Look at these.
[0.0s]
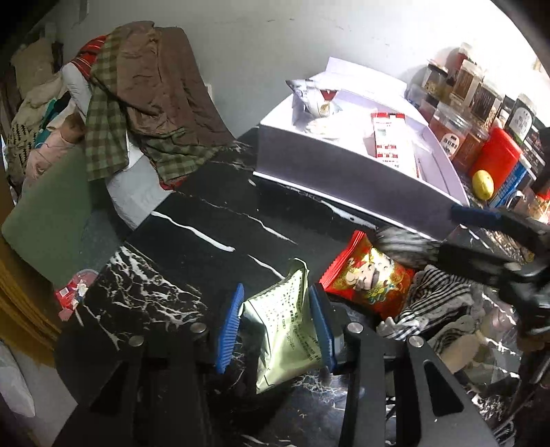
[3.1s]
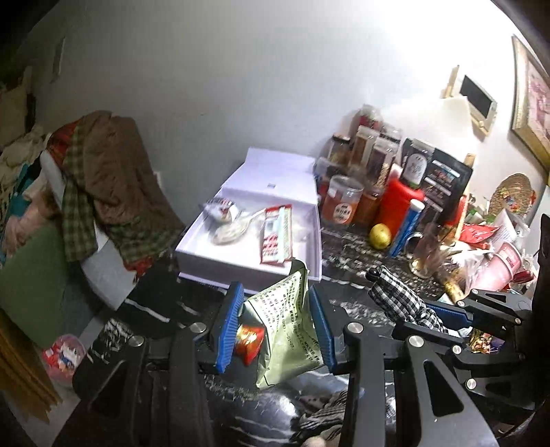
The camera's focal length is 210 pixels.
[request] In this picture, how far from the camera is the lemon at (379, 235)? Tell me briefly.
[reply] Estimated at 44 cm.
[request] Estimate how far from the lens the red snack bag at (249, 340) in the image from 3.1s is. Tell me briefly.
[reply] 23 cm or so.
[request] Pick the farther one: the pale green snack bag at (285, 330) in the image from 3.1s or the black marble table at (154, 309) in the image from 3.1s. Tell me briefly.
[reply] I'd go with the black marble table.
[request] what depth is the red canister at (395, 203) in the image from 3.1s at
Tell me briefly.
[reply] That's 44 cm.
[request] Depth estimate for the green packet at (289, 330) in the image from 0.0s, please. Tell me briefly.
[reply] Estimated at 10 cm.
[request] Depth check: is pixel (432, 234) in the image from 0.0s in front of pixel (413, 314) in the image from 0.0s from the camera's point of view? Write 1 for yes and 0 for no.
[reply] 0
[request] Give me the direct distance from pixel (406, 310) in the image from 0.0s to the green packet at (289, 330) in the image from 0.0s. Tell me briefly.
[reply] I'd say 8 cm.
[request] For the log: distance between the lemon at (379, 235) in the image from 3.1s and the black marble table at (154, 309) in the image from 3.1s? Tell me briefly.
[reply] Looks like 47 cm.
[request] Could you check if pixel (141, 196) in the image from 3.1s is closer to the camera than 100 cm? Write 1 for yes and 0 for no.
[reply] 1
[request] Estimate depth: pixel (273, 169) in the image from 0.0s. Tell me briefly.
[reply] It's 20 cm away.
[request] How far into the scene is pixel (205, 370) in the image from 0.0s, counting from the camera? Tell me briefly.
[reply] About 6 cm.
